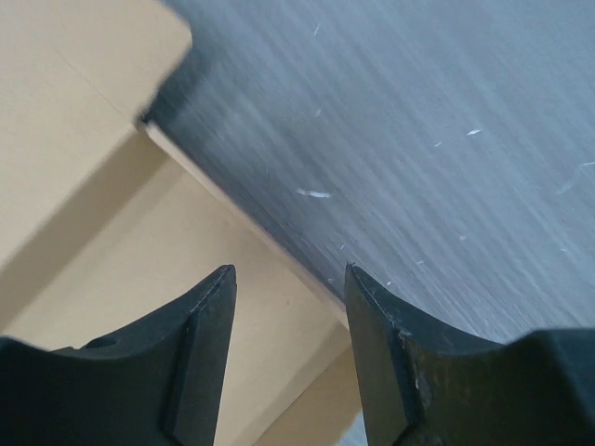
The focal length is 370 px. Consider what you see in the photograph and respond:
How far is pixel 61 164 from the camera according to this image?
0.594ft

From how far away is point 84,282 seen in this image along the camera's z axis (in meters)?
0.243

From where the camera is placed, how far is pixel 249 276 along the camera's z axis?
0.825 feet

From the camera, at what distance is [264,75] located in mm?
244

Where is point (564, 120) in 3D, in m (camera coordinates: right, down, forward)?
(0.199, -0.078, 0.263)

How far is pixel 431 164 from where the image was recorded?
25.7cm

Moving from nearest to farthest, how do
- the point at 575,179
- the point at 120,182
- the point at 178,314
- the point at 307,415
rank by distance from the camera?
the point at 178,314 → the point at 120,182 → the point at 307,415 → the point at 575,179

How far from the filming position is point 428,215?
0.850 ft

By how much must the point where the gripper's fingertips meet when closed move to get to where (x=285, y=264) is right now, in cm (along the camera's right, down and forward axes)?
(-0.2, 0.8, 10.3)

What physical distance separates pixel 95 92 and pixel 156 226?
0.303 ft

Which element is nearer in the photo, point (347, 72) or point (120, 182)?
point (120, 182)

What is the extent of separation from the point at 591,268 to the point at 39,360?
344 millimetres

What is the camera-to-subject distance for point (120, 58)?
0.596ft

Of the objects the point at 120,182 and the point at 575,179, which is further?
the point at 575,179

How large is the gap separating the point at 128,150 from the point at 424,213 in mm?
195

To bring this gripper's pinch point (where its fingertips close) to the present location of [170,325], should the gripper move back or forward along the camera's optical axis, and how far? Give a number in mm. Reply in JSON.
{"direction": "back", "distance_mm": 64}

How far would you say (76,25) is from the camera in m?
0.180

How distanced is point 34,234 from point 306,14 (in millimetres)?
212

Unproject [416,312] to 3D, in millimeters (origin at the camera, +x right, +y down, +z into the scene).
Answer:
(32, 22, 94)

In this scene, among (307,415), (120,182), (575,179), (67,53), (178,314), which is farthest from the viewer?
(575,179)

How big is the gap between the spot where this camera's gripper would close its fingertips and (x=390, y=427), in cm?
7.8

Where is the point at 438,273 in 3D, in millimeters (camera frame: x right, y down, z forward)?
(105, 33, 263)

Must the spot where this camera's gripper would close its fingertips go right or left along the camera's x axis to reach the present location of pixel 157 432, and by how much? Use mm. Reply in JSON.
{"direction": "left", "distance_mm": 24}

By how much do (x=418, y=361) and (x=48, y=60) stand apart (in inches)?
8.38

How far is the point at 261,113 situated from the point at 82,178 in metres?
0.118

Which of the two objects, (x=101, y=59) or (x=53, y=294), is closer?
(x=101, y=59)

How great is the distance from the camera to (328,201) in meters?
0.253
